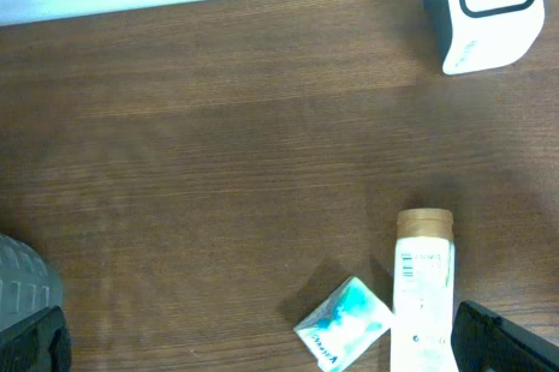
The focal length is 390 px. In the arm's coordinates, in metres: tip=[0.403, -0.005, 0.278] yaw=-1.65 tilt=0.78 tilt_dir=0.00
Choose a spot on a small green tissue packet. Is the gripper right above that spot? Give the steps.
Small green tissue packet: pixel (351, 318)
Going straight down, the gripper lands at: (284, 318)
Error right in the picture ~ 0.058 m
Error up in the picture ~ 0.001 m
Picture right, in the arm's axes = (cos(yaw), sin(yaw)) = (cos(-1.65), sin(-1.65)) = (-0.079, -0.997)
Picture up, in the arm's axes = (-sin(yaw), cos(yaw)) = (0.997, -0.079)
Move = error right * picture right + error up * picture up = 0.058 * (-0.079, -0.997) + 0.001 * (0.997, -0.079) = (-0.004, -0.058) m
Goal = tip + move = (0.403, -0.005) + (-0.004, -0.058) = (0.399, -0.063) m
Length of the move = sqrt((-0.004)**2 + (-0.058)**2) = 0.058 m
Lined up (within 0.02 m)? 0.058 >= 0.02, so no
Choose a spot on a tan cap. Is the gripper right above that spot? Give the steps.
Tan cap: pixel (423, 222)
Going straight down, the gripper lands at: (284, 318)
Error right in the picture ~ 0.127 m
Error up in the picture ~ 0.083 m
Picture right, in the arm's axes = (cos(yaw), sin(yaw)) = (cos(-1.65), sin(-1.65)) = (-0.079, -0.997)
Picture up, in the arm's axes = (-sin(yaw), cos(yaw)) = (0.997, -0.079)
Move = error right * picture right + error up * picture up = 0.127 * (-0.079, -0.997) + 0.083 * (0.997, -0.079) = (0.073, -0.133) m
Goal = tip + move = (0.403, -0.005) + (0.073, -0.133) = (0.476, -0.138) m
Length of the move = sqrt(0.073**2 + (-0.133)**2) = 0.152 m
Lined up (within 0.02 m)? 0.152 >= 0.02, so no
